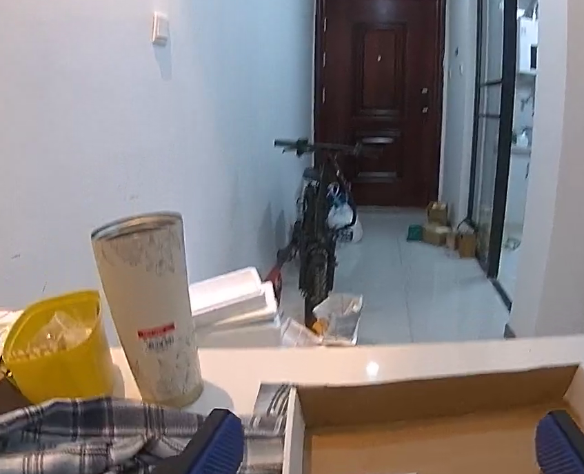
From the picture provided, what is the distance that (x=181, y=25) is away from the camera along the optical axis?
1.26 meters

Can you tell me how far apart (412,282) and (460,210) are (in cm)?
100.6

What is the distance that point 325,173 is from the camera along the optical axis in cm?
238.9

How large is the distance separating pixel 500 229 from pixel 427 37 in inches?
87.52

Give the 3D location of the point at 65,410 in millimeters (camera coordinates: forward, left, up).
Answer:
(267, 178, -118)

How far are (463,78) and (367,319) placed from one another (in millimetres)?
2175

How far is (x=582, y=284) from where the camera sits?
4.221 feet

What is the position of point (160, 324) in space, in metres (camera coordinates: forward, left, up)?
(0.340, 0.112, -0.069)

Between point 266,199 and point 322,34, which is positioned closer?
point 266,199

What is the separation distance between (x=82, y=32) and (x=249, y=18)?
4.341ft

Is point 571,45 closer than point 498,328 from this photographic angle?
Yes

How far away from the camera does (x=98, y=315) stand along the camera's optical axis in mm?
376

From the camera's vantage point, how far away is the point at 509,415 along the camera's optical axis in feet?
0.94

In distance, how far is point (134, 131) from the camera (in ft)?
3.55

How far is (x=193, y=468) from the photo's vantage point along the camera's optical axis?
0.07 metres

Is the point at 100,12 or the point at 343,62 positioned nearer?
the point at 100,12

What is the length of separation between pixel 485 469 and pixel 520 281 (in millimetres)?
1576

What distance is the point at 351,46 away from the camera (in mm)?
3725

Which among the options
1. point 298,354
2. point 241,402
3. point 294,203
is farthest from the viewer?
point 294,203

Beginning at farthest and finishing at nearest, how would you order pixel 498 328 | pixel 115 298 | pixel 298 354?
pixel 498 328, pixel 298 354, pixel 115 298

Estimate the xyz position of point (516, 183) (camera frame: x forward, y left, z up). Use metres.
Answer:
(2.349, -1.357, 0.368)

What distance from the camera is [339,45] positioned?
3.75 m

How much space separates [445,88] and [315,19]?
4.618 feet
